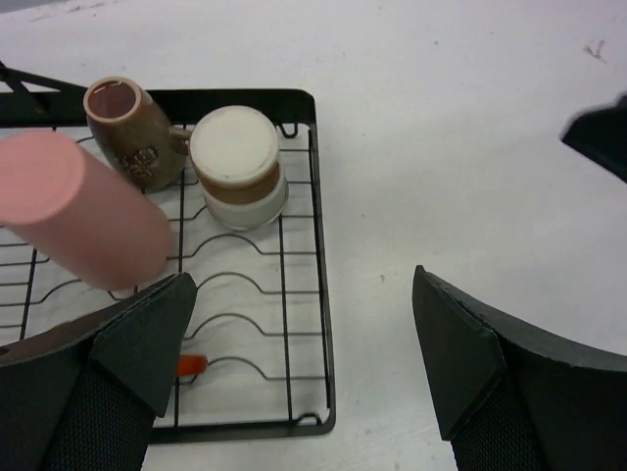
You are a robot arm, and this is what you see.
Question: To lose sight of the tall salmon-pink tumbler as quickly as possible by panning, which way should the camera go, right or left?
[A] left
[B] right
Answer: B

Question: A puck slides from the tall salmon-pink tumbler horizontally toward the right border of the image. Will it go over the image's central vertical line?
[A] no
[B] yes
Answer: B

